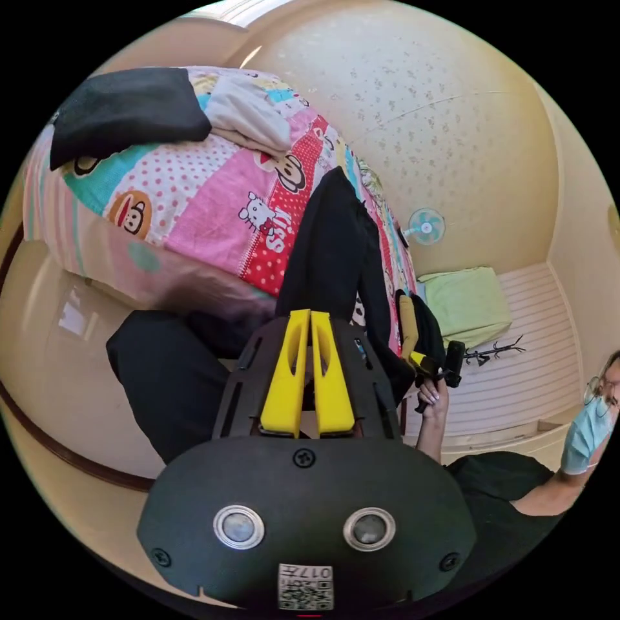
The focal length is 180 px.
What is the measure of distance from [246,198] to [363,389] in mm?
336

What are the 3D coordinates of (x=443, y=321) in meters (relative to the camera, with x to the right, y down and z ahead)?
(1.535, 0.051, 1.863)

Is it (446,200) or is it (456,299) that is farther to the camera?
(456,299)

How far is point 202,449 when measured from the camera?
0.148 feet

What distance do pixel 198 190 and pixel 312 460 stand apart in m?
0.33

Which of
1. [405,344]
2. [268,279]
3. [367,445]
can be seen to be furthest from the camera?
[405,344]

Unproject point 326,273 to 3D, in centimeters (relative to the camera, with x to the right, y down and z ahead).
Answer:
(2.6, -9.4, 38.5)

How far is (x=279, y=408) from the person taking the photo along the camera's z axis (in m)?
0.07

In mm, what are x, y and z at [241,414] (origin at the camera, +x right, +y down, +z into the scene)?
(-29, 38, 63)

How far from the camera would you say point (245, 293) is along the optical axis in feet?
0.90

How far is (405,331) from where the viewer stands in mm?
728

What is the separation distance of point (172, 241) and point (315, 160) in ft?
2.02

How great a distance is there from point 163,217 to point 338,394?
278 mm

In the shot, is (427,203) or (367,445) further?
(427,203)

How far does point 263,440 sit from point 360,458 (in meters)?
0.03

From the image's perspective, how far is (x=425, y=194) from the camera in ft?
4.18

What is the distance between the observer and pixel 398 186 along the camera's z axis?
1285 mm

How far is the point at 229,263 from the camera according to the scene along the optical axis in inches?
9.36

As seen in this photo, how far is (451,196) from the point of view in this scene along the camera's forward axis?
119.3 centimetres

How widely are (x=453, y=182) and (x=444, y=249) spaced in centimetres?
84.3

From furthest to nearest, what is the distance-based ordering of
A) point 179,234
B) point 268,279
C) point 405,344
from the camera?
point 405,344
point 268,279
point 179,234

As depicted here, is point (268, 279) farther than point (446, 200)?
No

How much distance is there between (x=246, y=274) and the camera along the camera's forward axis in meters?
0.26
